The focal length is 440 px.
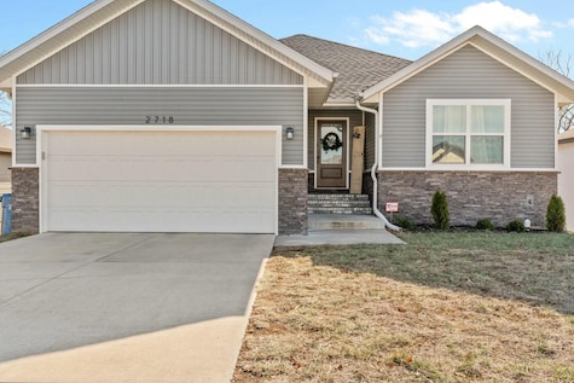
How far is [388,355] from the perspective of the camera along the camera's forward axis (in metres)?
3.20

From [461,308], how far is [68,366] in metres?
3.47

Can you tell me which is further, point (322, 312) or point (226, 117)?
point (226, 117)

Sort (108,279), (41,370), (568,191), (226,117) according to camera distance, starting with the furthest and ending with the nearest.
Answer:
(568,191) → (226,117) → (108,279) → (41,370)

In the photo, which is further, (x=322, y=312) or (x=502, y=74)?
(x=502, y=74)

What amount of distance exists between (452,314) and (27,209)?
921 centimetres

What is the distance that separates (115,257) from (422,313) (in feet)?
15.8

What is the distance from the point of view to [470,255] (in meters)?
6.96

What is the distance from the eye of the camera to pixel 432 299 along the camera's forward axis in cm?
461

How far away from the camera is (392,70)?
44.1 feet

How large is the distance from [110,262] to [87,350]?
337 centimetres

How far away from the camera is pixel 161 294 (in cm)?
481

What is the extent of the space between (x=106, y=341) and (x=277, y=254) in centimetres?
394

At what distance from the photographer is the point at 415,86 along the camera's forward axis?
1088 cm

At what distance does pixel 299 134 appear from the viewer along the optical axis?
9425 millimetres

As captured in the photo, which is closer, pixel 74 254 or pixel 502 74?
pixel 74 254

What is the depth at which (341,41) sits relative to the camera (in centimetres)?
1740

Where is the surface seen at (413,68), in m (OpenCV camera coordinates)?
(3.09, -3.01, 10.62)

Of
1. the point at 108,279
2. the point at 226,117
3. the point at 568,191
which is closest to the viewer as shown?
the point at 108,279

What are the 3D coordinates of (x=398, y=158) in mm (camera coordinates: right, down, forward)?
(2787, -819, 10929)

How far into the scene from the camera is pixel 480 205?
35.6 ft

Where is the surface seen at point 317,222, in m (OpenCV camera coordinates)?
(0.71, 0.74, 10.24)

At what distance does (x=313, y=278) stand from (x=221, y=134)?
5.03 metres
